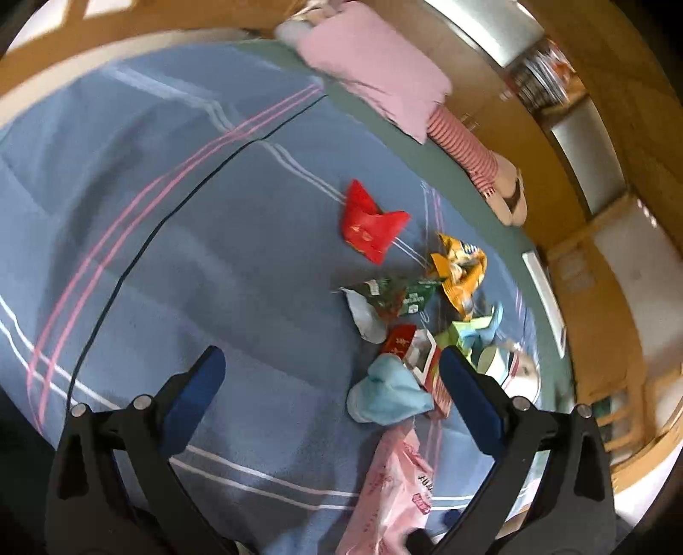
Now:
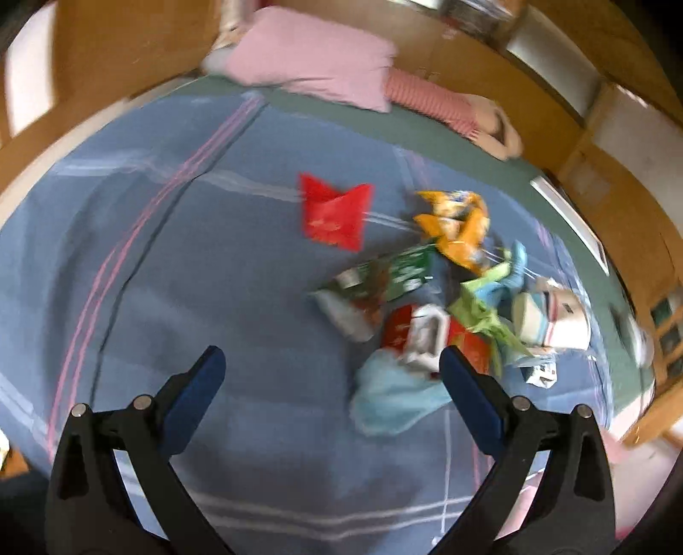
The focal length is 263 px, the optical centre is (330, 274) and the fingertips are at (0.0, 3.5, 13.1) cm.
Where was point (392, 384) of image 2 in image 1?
[394, 382]
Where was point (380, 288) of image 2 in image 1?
[397, 304]
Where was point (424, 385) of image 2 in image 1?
[419, 390]
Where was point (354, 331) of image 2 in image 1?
[370, 332]
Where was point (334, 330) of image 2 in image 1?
[353, 326]
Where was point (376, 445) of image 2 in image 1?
[367, 431]
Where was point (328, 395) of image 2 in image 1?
[334, 380]
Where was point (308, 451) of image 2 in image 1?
[305, 424]
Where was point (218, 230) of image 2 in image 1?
[268, 201]
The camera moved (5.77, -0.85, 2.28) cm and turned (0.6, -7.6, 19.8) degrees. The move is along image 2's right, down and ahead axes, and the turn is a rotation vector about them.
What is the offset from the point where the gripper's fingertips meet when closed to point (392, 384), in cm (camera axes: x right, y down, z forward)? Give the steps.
Match in image 1: (394, 382)
Lens distortion: small
Without the rotation = (394, 382) rotated by (-0.6, 7.6, -19.8) degrees = (468, 355)
Parallax in x = 468 − 392 = 76 px
Pixels from centre = 468 − 330 = 138 px
Depth = (focal length × move right − pixels from centre × move ahead) ÷ parallax = (263 × 5.77 − 138 × 2.28) ÷ 76 = (1517.51 − 314.64) ÷ 76 = 1202.87 ÷ 76 = 15.8 cm
Right of the camera ≈ 4.0 cm
Down from the camera ≈ 7.2 cm
Offset = (right, down, depth) − fingertips = (4.0, 7.2, 15.8) − (0.0, 3.5, 13.1) = (4.0, 3.7, 2.7) cm
Would the fingertips close on that exact spot? no
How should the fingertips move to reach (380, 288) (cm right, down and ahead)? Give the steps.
Match in image 1: (397, 304)
Lens distortion: small
Without the rotation = (397, 304) rotated by (-0.6, 7.6, -19.8) degrees = (442, 276)
Parallax in x = 442 − 380 = 62 px
Pixels from centre = 442 − 330 = 112 px
Depth = (focal length × move right − pixels from centre × move ahead) ÷ parallax = (263 × 5.77 − 112 × 2.28) ÷ 62 = (1517.51 − 255.36) ÷ 62 = 1262.15 ÷ 62 = 20.4 cm
Right of the camera = (x − centre x) × depth ÷ focal length = (380 − 330) × 20.4 ÷ 263 = 3.9 cm
Down from the camera = (y − centre y) × depth ÷ focal length = (288 − 274) × 20.4 ÷ 263 = 1.1 cm
Offset = (right, down, depth) − fingertips = (3.9, 1.1, 20.4) − (0.0, 3.5, 13.1) = (3.9, -2.4, 7.3) cm
Would the fingertips close on that exact spot? no
